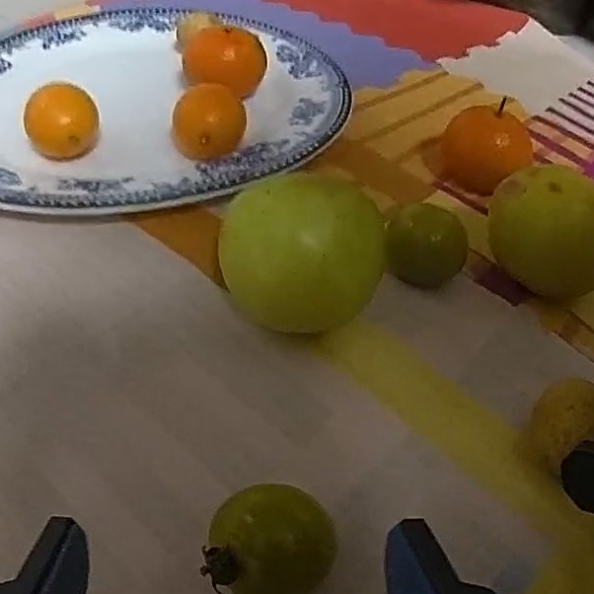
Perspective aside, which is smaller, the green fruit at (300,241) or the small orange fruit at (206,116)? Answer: the small orange fruit
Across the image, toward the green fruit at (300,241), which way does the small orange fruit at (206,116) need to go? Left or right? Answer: right
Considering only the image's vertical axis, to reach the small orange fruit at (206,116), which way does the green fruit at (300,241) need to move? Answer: up
